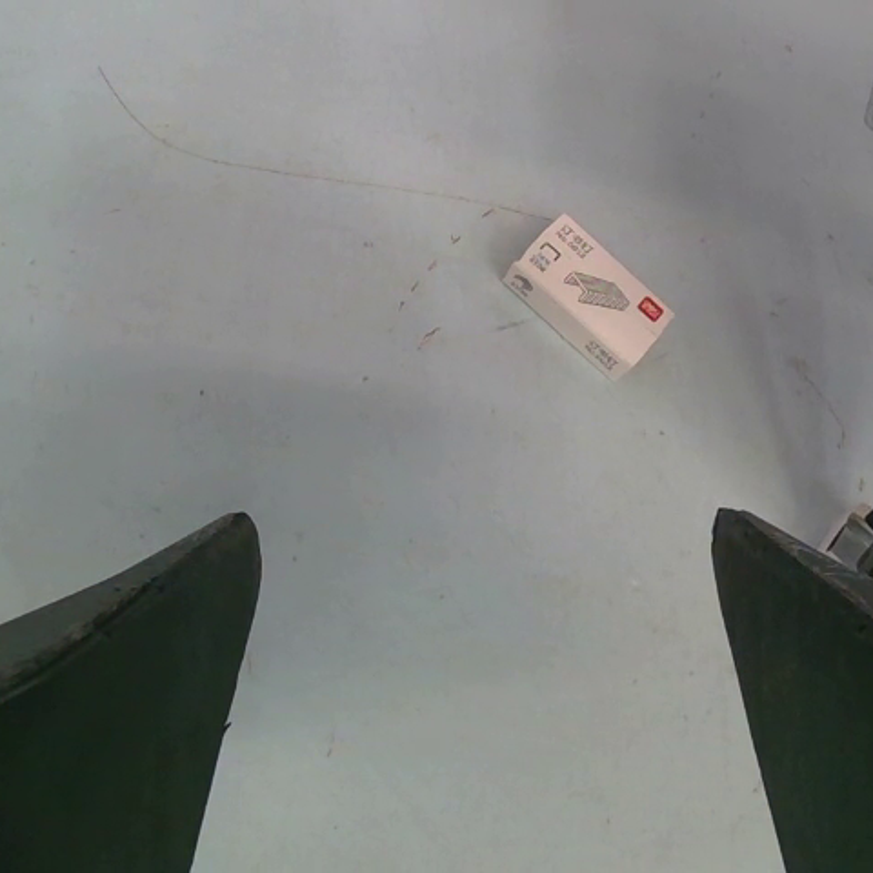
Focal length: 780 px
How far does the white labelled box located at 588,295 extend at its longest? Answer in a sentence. The longest measurement of the white labelled box located at 588,295 is around 53 millimetres.
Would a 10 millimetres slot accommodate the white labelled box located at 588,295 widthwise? No
